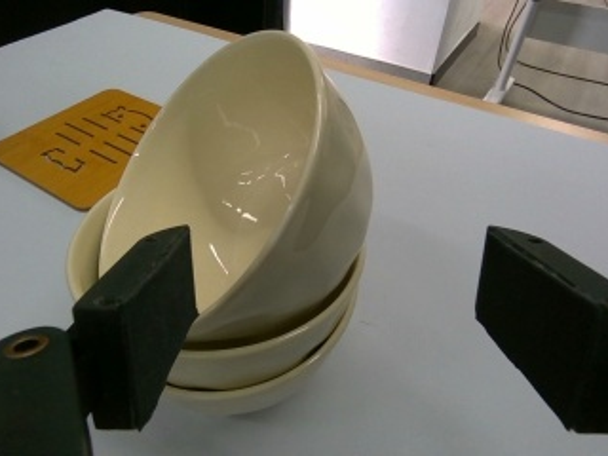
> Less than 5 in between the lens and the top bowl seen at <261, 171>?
No.
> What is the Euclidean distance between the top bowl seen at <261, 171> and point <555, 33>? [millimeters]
roughly 1911 mm
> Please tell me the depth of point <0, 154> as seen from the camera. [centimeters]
34.5 cm, roughly.
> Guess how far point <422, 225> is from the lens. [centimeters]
30.7 cm from the camera.
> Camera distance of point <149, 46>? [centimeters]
I'd say 52.1 cm.
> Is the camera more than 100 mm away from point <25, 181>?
Yes.
